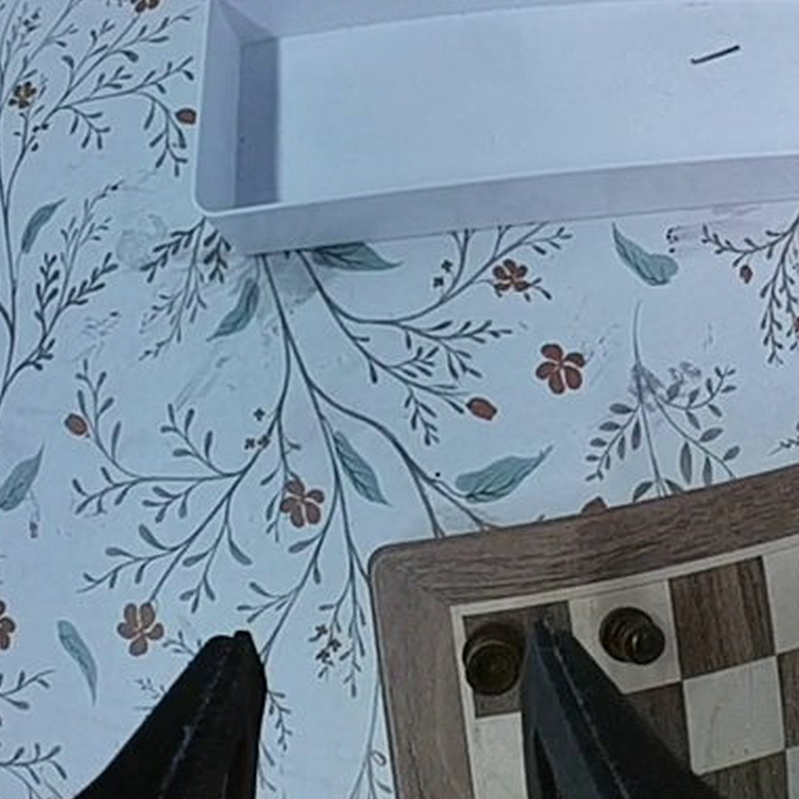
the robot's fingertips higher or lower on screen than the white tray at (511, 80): lower
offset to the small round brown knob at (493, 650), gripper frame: right 1.2 inches, down 3.1 inches, forward 2.3 inches
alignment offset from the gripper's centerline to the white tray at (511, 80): right 2.1 inches, up 2.0 inches
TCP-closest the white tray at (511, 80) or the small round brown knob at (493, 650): the small round brown knob
